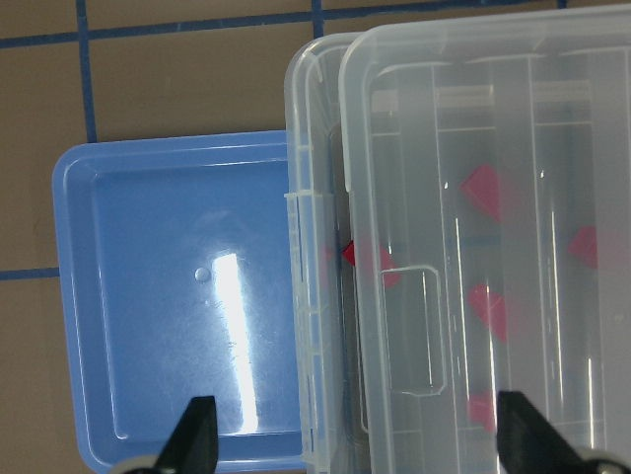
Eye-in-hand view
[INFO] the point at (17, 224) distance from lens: 47.4 cm
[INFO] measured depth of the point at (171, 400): 48.0 cm
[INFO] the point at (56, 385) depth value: 48.3 cm
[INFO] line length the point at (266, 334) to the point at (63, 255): 21.4 cm
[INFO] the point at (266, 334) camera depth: 47.3 cm
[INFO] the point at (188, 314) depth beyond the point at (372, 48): 18.1 cm
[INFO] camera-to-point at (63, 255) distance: 44.8 cm
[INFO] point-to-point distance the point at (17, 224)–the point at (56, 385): 17.4 cm
